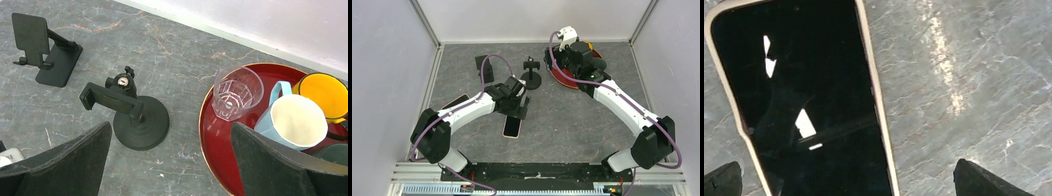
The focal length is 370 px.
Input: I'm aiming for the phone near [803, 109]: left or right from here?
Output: left
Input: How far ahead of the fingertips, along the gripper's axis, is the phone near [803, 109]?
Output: 0.049 m
